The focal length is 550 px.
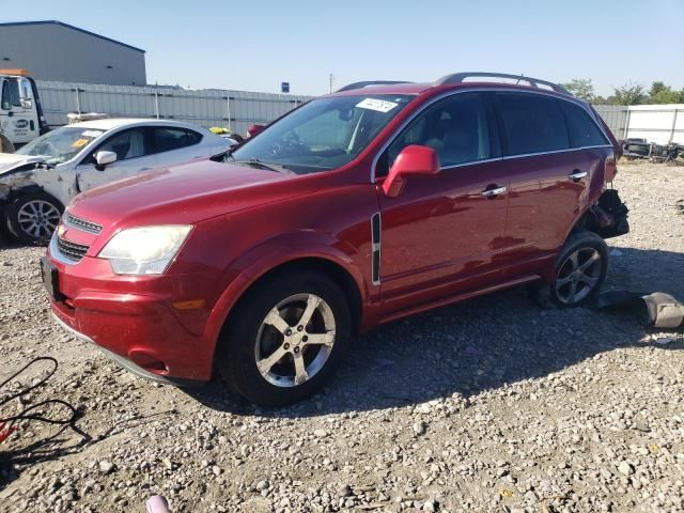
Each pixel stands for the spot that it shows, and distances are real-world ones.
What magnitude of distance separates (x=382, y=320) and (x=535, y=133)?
208 centimetres

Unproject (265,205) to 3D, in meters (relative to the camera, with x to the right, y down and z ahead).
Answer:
(-0.41, -0.27, 2.94)

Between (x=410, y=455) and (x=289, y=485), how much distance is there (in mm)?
653

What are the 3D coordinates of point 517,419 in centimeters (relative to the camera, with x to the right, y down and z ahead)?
(102, 94, 317)

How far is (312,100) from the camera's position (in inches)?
179

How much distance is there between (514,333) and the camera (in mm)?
4293

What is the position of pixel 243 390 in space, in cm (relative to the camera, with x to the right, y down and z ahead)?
(-54, 74, 301)

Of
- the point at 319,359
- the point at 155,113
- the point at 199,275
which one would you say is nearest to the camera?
the point at 199,275

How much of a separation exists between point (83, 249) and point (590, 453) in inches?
114

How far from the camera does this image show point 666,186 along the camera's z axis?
14.5 m

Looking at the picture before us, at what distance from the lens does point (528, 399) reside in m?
3.39

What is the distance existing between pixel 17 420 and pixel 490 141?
3.50 meters

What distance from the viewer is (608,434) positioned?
3.04 metres

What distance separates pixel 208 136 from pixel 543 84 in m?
5.27

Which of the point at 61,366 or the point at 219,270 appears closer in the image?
the point at 219,270

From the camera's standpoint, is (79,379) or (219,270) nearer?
(219,270)

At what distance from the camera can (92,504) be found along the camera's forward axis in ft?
7.85

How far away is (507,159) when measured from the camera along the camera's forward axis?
4.07 metres

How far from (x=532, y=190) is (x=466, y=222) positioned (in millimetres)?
778

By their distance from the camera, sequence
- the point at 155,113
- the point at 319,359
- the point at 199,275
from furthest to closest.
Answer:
the point at 155,113 > the point at 319,359 > the point at 199,275

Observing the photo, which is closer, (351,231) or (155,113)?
(351,231)

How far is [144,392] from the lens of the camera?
331cm

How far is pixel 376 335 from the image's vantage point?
4.17 metres
